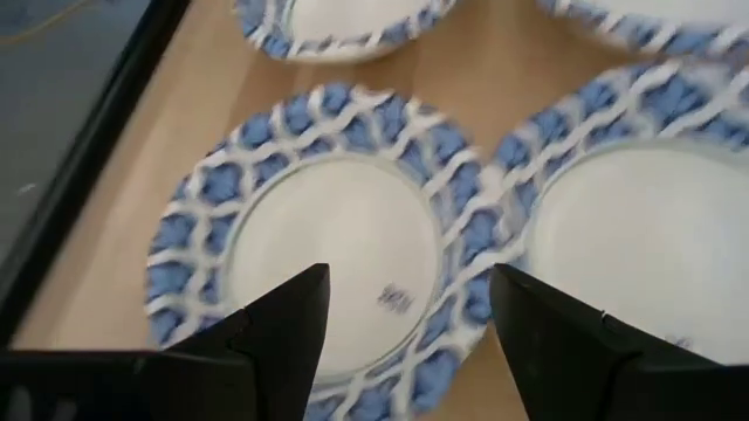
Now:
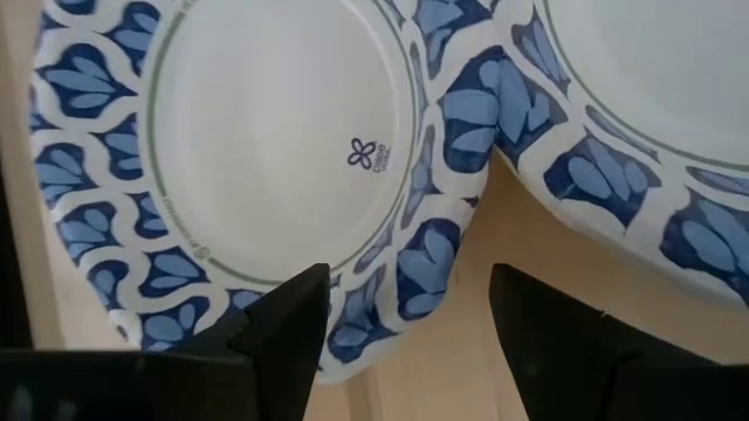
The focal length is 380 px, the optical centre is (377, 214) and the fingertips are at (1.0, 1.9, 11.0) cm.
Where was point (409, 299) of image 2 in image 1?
[419, 394]
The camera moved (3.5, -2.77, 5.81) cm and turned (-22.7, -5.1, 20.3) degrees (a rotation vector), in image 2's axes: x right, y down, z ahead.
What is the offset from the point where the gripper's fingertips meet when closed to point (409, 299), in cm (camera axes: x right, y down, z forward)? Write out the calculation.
In image 1: (419, 394)
Lens distortion: small
With the camera's turn undone = (419, 394) rotated by (22.7, 5.1, -20.3) degrees = (479, 207)
Disparity in y = 207 − 299 = -92 px
Pixels from centre = 207 − 214 = -7 px
Depth = (focal length × move down − pixels from centre × move ahead) / disparity = (380 × (-2.77) − (-7) × 5.81) / (-92) = (-1052.6 − (-40.67)) / (-92) = -1011.93 / (-92) = 11.0 cm
Right of the camera = (x − centre x) × depth / focal length = (409 − 377) × 11.0 / 380 = 0.9 cm
Down from the camera = (y − centre y) × depth / focal length = (299 − 214) × 11.0 / 380 = 2.5 cm
From the fingertips = (right, down, depth) − fingertips = (0.9, 2.5, 11.0) − (1.0, 1.9, 11.0) = (-0.1, 0.6, 0.0) cm
Between the fingers? yes
